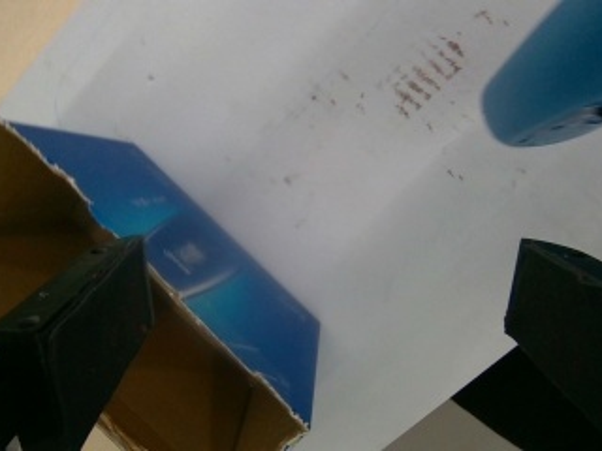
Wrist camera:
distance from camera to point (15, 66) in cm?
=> Approximately 38.2 centimeters.
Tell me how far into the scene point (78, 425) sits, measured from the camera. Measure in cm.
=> The depth is 6.7 centimeters.
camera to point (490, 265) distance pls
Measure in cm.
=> 37.5 centimeters or so.
